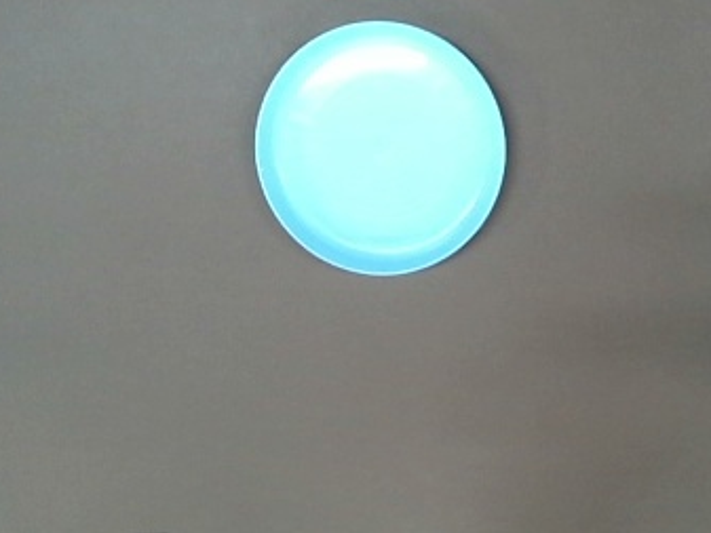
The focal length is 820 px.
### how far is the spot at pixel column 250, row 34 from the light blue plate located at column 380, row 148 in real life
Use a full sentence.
The spot at pixel column 250, row 34 lies at a distance from the light blue plate located at column 380, row 148 of about 12.8 centimetres.

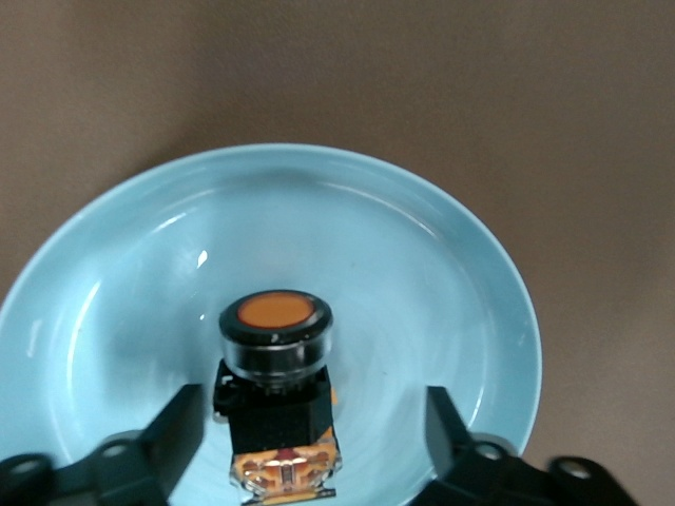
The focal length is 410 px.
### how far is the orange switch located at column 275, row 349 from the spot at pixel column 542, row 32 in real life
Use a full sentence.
The orange switch located at column 275, row 349 lies at a distance from the spot at pixel column 542, row 32 of about 13.5 centimetres.

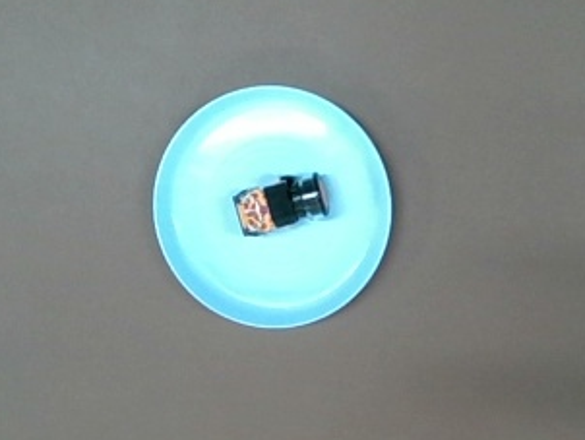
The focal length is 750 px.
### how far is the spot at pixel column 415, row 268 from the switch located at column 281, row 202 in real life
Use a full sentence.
The spot at pixel column 415, row 268 lies at a distance from the switch located at column 281, row 202 of about 11.9 centimetres.

